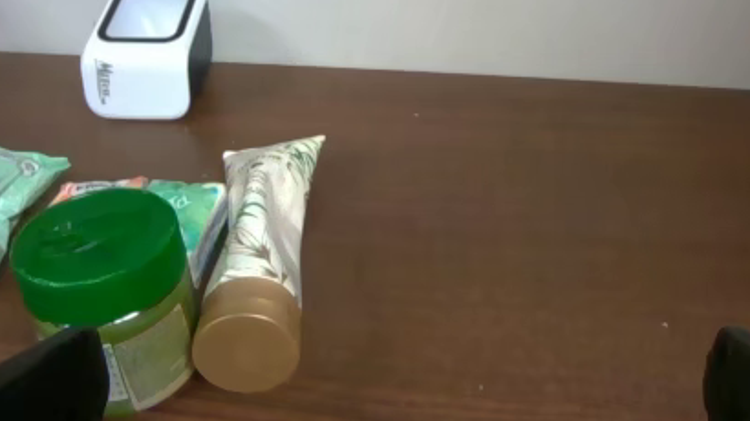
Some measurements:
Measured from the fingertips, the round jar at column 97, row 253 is 193 mm away.
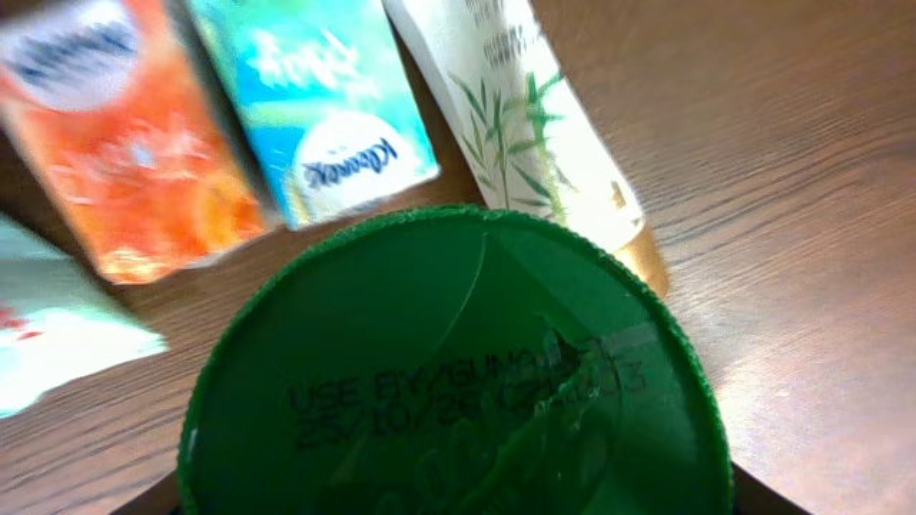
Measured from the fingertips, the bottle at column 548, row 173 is 80 mm away.
